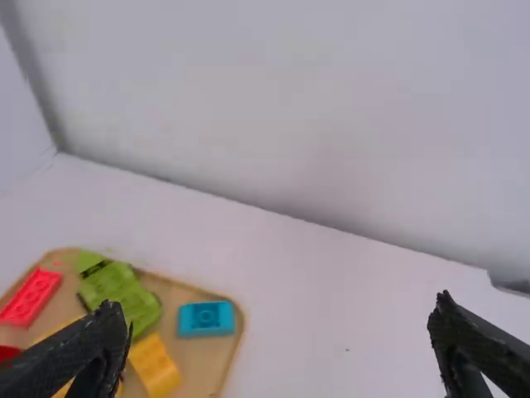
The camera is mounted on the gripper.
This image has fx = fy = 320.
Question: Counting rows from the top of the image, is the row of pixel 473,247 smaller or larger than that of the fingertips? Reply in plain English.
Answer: The row number is smaller for pixel 473,247.

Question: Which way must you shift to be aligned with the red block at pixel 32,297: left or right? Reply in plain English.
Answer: It's left for the red block at pixel 32,297.

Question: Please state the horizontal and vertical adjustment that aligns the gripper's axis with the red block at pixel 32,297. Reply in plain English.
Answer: Move 271 mm to the left and 182 mm down.

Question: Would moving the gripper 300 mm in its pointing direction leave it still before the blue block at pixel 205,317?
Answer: No.

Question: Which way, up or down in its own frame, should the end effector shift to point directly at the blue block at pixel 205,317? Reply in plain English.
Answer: You'd move down.

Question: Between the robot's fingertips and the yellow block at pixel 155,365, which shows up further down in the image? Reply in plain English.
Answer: The yellow block at pixel 155,365 is further down in the image.

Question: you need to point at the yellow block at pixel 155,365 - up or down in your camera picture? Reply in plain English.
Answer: Shift down.

